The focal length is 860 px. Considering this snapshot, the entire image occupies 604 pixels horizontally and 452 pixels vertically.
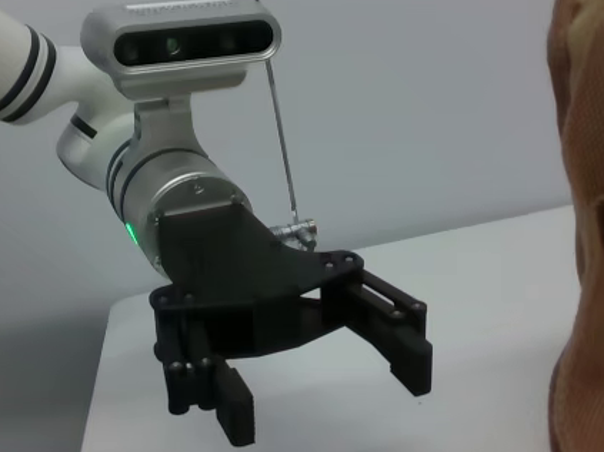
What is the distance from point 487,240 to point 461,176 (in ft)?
0.239

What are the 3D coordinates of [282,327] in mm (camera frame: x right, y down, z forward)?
(-10, 48, 413)

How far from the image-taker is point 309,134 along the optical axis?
2.837 ft

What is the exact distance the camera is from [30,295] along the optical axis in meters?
0.842

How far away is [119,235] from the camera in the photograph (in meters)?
0.839

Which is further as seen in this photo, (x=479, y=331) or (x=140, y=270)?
(x=140, y=270)

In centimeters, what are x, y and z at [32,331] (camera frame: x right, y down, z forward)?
(-26.6, 10.4, 85.2)

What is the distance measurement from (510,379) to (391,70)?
1.223 feet

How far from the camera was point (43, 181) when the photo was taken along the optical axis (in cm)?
81.3

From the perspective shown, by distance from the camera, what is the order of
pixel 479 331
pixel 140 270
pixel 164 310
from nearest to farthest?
pixel 164 310, pixel 479 331, pixel 140 270

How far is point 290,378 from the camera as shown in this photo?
0.640m

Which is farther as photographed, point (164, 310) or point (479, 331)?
point (479, 331)

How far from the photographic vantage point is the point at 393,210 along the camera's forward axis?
0.897m

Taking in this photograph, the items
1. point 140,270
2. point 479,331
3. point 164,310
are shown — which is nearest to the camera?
point 164,310

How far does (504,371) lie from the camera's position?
60.5cm

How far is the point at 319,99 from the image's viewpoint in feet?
2.810

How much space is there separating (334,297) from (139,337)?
14.41 inches

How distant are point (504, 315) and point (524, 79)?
0.966 feet

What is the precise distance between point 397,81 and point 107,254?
1.097 feet

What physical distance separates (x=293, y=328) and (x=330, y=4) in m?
0.492

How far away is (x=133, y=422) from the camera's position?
0.615m

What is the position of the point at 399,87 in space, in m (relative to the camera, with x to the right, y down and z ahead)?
(0.097, -0.139, 0.865)

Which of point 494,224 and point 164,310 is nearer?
point 164,310
